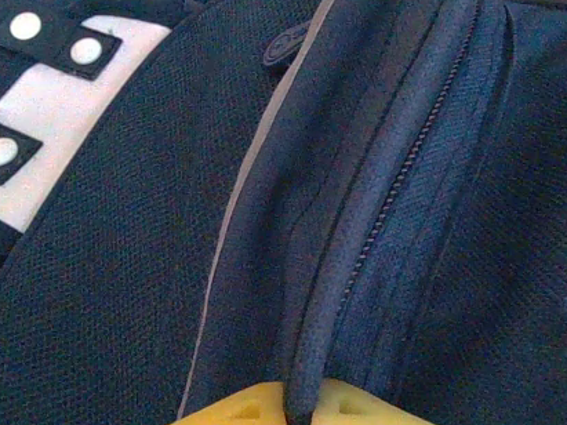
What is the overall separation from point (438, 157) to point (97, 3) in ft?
0.687

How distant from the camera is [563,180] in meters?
0.112

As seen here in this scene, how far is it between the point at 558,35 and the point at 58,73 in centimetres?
19.7

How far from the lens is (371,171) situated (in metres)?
0.095

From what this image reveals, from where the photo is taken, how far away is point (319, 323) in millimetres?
84

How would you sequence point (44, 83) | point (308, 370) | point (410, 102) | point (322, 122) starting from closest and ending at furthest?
point (308, 370)
point (410, 102)
point (322, 122)
point (44, 83)

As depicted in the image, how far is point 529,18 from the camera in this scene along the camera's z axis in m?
0.144

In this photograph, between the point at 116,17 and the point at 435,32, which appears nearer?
the point at 435,32

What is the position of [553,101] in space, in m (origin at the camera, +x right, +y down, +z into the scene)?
(0.063, -0.026, 0.124)

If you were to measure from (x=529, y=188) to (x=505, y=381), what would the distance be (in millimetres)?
43

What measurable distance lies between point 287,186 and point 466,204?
0.135 feet

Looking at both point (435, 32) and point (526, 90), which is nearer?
point (435, 32)

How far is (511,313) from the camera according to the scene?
0.341 feet

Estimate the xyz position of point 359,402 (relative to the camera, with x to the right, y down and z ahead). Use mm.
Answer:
(12, 29, 81)

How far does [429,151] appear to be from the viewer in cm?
10.5

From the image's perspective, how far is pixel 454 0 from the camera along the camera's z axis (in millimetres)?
109

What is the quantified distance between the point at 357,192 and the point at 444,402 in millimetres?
44

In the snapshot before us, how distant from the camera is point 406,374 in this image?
0.352 ft

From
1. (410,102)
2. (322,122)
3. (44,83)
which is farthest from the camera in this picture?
(44,83)

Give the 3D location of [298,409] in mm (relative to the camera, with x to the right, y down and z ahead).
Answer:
(2, 29, 78)

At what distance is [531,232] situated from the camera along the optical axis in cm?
11.0

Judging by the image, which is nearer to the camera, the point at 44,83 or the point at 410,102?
the point at 410,102

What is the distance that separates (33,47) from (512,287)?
8.91 inches
